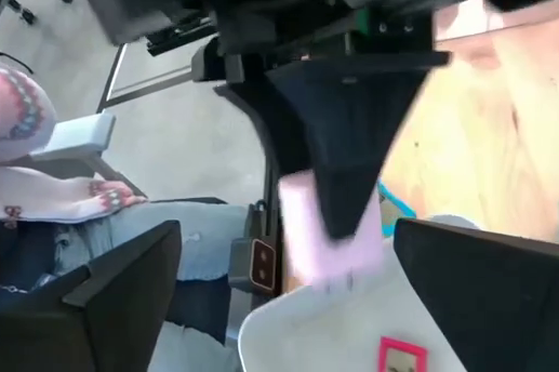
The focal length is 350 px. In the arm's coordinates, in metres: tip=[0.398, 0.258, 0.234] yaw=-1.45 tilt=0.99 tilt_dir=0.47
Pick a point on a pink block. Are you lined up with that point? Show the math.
Pink block: at (332, 263)
Going straight down, the gripper lands at: (406, 331)
Gap right in the picture ≈ -0.005 m
Gap up in the picture ≈ 0.008 m
Picture right, in the arm's axes = (cos(yaw), sin(yaw)) = (cos(-1.45), sin(-1.45)) = (0.121, -0.993)
Picture up, in the arm's axes = (-sin(yaw), cos(yaw)) = (0.993, 0.121)
Move = gap right × picture right + gap up × picture up = -0.005 × (0.121, -0.993) + 0.008 × (0.993, 0.121) = (0.007, 0.006) m
Goal = tip + move = (0.398, 0.258) + (0.007, 0.006) = (0.405, 0.264) m
Distance to move = √(0.007² + 0.006²) = 0.009 m
Lined up (within 0.02 m)? 0.009 < 0.02, so yes
